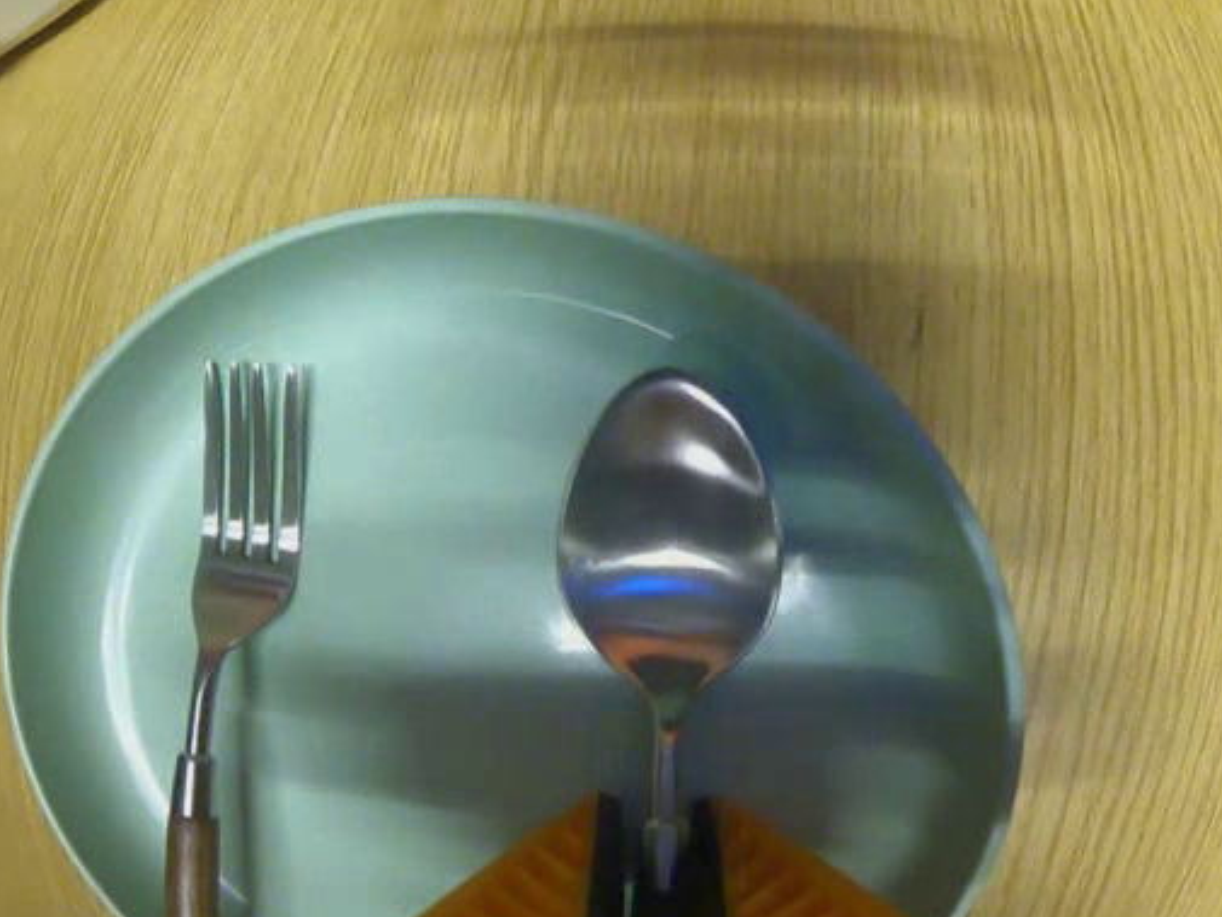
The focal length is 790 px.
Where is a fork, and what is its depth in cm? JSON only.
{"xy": [245, 468], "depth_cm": 15.9}
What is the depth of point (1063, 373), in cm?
16.0
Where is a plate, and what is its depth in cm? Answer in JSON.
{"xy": [429, 717], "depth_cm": 16.0}
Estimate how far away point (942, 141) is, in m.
0.165
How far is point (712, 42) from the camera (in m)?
0.171
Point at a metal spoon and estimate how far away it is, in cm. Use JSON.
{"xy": [666, 548], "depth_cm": 14.3}
